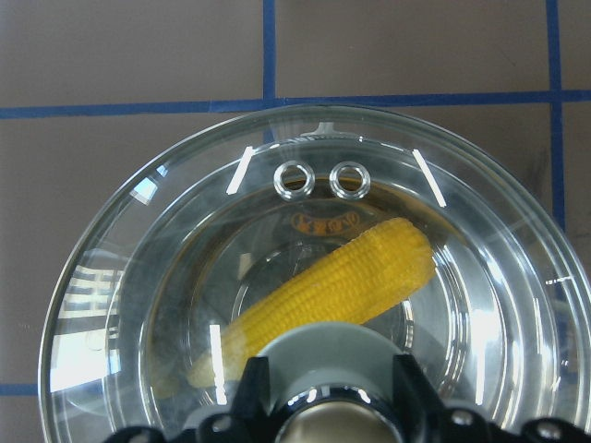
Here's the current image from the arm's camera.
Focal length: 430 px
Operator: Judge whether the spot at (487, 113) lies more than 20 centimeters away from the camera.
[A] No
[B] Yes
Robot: B
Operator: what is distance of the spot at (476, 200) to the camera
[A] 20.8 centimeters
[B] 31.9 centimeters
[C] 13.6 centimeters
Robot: A
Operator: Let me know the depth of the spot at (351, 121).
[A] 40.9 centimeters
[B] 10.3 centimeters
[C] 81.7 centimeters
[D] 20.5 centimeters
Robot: D
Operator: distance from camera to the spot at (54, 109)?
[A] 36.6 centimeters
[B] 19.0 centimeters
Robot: A
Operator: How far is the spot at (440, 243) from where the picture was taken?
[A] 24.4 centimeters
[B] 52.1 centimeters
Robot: A
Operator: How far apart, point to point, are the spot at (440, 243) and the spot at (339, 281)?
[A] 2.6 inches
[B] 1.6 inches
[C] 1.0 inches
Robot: A
